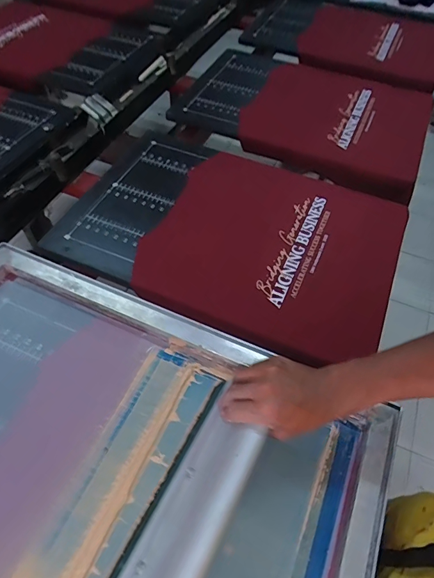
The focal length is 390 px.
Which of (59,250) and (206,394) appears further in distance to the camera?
(59,250)

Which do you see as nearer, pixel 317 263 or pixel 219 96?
pixel 317 263

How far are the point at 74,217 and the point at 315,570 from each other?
647 mm

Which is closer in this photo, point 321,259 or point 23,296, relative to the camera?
point 23,296

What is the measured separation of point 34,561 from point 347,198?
28.84 inches

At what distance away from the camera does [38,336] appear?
0.580m

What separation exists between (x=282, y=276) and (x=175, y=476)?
1.161ft

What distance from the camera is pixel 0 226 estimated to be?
65.9 cm

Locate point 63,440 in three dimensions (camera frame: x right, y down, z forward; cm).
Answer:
(-19.6, 19.3, 49.6)

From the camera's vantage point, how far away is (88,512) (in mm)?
452

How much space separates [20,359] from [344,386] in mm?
438

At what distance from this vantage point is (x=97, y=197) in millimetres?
755

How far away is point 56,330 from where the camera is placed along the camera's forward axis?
0.588m

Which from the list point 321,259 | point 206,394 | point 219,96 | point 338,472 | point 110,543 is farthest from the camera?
point 219,96

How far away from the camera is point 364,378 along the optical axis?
0.418 metres

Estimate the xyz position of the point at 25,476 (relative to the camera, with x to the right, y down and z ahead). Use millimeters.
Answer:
(-231, 227, 472)

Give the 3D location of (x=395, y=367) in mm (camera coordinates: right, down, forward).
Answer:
(189, 83, 413)

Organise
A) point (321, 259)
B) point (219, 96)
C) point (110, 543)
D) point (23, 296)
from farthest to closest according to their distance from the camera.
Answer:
point (219, 96)
point (321, 259)
point (23, 296)
point (110, 543)

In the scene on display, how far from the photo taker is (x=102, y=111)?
0.875 meters

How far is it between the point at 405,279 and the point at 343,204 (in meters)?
0.992

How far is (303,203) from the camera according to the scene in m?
0.748

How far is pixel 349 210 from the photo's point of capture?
28.68 inches
